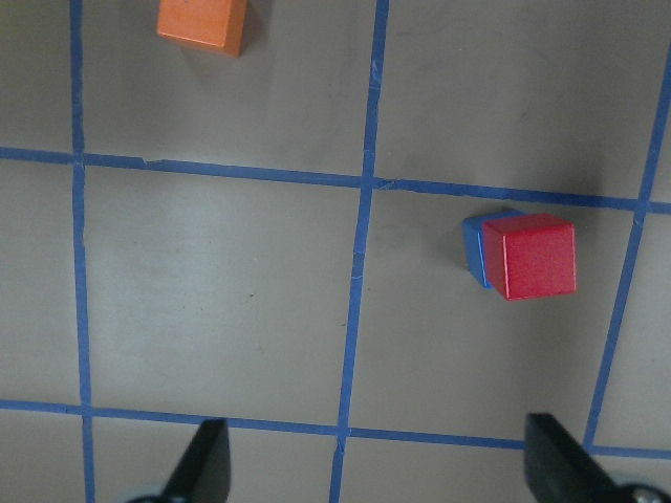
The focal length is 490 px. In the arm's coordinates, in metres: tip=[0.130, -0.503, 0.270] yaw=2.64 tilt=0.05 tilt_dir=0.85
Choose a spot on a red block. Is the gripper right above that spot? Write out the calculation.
Red block: pixel (529, 248)
Where the gripper would land: (355, 266)
Offset right in the image ≈ 0.117 m
Offset up in the image ≈ 0.029 m
Image right, in the arm's axes = (cos(yaw), sin(yaw)) = (cos(2.64), sin(2.64)) = (-0.877, 0.481)
Image up, in the arm's axes = (-sin(yaw), cos(yaw)) = (-0.481, -0.877)
Move = offset right × image right + offset up × image up = 0.117 × (-0.877, 0.481) + 0.029 × (-0.481, -0.877) = (-0.117, 0.031) m
New position = tip + move = (0.130, -0.503) + (-0.117, 0.031) = (0.013, -0.472) m
Distance to move = √((-0.117)² + 0.031²) = 0.121 m
Lined up (within 0.02 m)? 0.121 ≥ 0.02, so no
